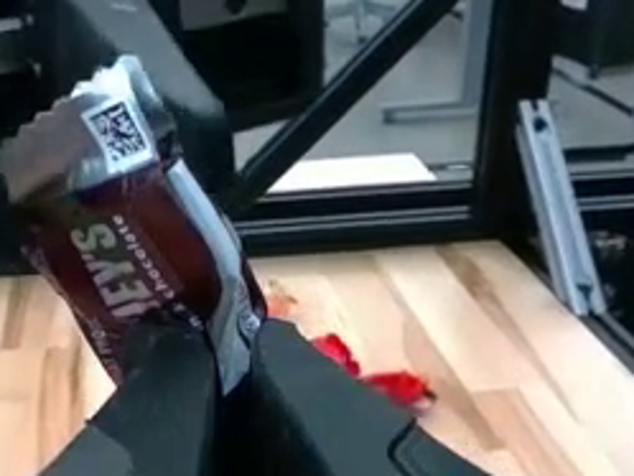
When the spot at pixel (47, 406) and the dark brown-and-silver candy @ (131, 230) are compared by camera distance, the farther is the spot at pixel (47, 406).
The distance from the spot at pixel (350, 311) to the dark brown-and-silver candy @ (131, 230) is 46.9 centimetres.
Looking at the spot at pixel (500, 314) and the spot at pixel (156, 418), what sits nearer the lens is the spot at pixel (156, 418).
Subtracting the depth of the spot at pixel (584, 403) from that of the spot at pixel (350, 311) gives 7.3 centimetres.
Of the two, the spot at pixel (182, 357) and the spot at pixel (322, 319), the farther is the spot at pixel (322, 319).
